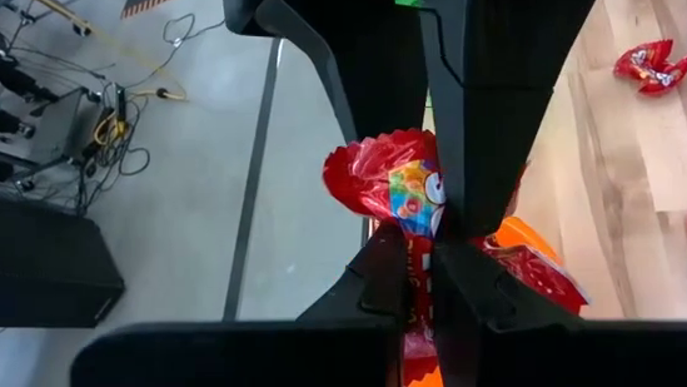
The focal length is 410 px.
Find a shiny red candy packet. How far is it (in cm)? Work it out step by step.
Location: (643, 65)
Opposite edges: (632, 49), (677, 83)
Span in the image = sqrt((677 - 632)**2 + (83 - 49)**2) = 56 px
Real span ~ 5.8 cm
Depth = focal length * real span / span in the image = 410 * 5.8 / 56 = 42.5 cm
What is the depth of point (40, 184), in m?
2.697
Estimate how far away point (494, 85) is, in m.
0.085
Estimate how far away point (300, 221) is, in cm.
164.4
